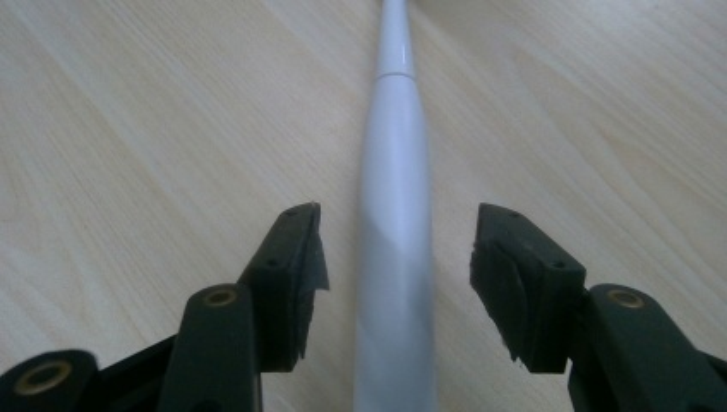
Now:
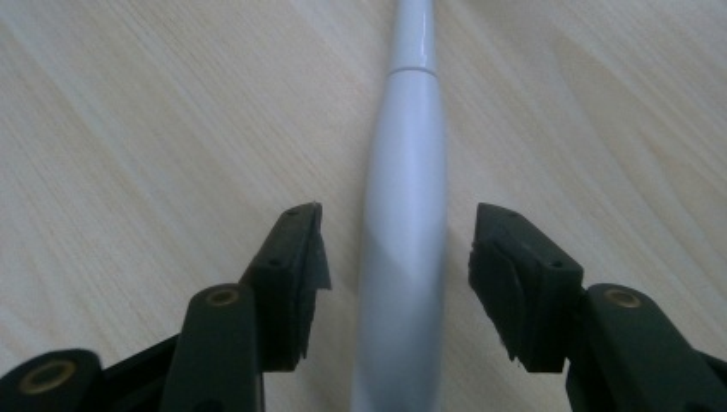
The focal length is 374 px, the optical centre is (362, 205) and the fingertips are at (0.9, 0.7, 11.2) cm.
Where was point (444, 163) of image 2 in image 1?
[427, 158]
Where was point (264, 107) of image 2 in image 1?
[270, 114]
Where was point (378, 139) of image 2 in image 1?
[369, 138]
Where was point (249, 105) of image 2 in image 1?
[257, 113]
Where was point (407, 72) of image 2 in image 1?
[391, 77]
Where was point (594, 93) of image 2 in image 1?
[551, 94]
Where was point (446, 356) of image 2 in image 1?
[439, 357]
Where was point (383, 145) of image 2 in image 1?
[373, 140]
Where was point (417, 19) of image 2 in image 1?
[397, 31]
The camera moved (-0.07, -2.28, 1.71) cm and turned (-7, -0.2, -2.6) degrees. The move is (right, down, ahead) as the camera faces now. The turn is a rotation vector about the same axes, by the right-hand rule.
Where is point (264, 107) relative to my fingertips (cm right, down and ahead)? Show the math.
In image 1: (270, 114)
Lens distortion: small
With the camera's turn undone = (270, 114) rotated by (7, 0.2, 2.6) degrees = (273, 60)
Parallax in y = 60 - 107 = -47 px
Pixels from centre = 60 - 205 = -145 px
Depth = (focal length * move down - pixels from centre * move ahead) / parallax = (374 * (-2.28) - (-145) * 1.71) / (-47) = (-852.72 - (-247.95)) / (-47) = -604.77 / (-47) = 12.9 cm
Right of the camera = (x - centre x) * depth / focal length = (264 - 362) * 12.9 / 374 = -3.4 cm
Down from the camera = (y - centre y) * depth / focal length = (107 - 205) * 12.9 / 374 = -3.4 cm
Offset = (right, down, depth) - fingertips = (-3.4, -3.4, 12.9) - (0.9, 0.7, 11.2) = (-4.3, -4.1, 1.7) cm
Between the fingers? no
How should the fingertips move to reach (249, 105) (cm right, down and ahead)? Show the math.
In image 1: (257, 113)
Lens distortion: small
With the camera's turn undone = (257, 113) rotated by (7, 0.2, 2.6) degrees = (260, 58)
Parallax in y = 58 - 105 = -47 px
Pixels from centre = 58 - 205 = -147 px
Depth = (focal length * move down - pixels from centre * move ahead) / parallax = (374 * (-2.28) - (-147) * 1.71) / (-47) = (-852.72 - (-251.37)) / (-47) = -601.35 / (-47) = 12.8 cm
Right of the camera = (x - centre x) * depth / focal length = (249 - 362) * 12.8 / 374 = -3.9 cm
Down from the camera = (y - centre y) * depth / focal length = (105 - 205) * 12.8 / 374 = -3.4 cm
Offset = (right, down, depth) - fingertips = (-3.9, -3.4, 12.8) - (0.9, 0.7, 11.2) = (-4.8, -4.1, 1.6) cm
Between the fingers? no
